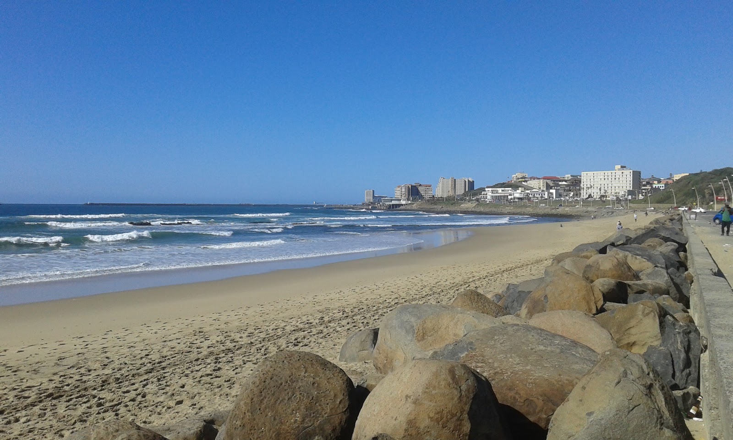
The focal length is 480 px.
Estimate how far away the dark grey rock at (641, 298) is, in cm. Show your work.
Opposite edges: (627, 300), (655, 297)
Physical span ≈ 34.2 cm
Span in the image = √((655 - 627)² + (300 - 297)²) = 28 px
Distance from the camera = focal length · physical span / span in the image = 480 · 34.2 / 28 = 586.3 cm
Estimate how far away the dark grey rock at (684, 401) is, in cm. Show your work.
Opposite edges: (675, 390), (685, 414)
Physical span ≈ 19.2 cm
Span in the image = √((685 - 675)² + (414 - 390)²) = 26 px
Distance from the camera = focal length · physical span / span in the image = 480 · 19.2 / 26 = 354.5 cm
